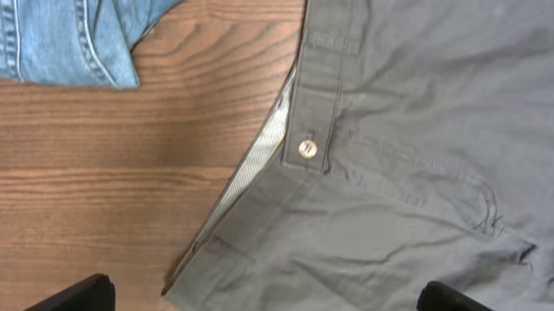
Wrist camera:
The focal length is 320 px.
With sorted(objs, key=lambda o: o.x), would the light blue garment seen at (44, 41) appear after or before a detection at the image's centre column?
before
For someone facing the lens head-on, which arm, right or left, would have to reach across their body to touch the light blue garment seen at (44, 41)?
left
